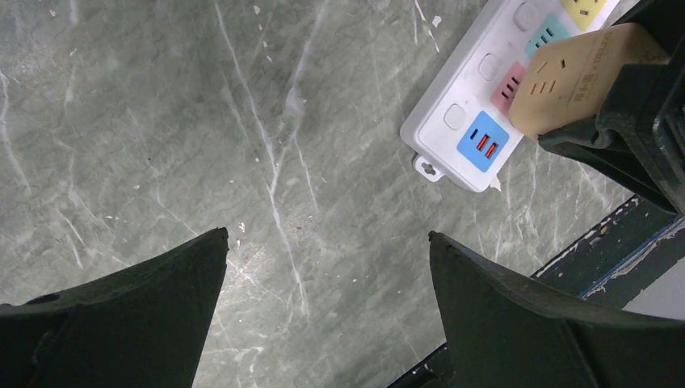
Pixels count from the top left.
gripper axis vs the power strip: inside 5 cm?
Nope
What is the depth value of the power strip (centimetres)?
Depth: 24.6 cm.
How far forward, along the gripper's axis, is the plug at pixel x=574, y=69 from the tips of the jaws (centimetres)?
The plug at pixel x=574, y=69 is 9.3 cm ahead.
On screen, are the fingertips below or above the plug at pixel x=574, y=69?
The fingertips appear below the plug at pixel x=574, y=69 in the picture.
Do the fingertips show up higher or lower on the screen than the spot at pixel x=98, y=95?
In the camera image, the fingertips appear lower than the spot at pixel x=98, y=95.
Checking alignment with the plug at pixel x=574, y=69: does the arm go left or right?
I'm going with right.
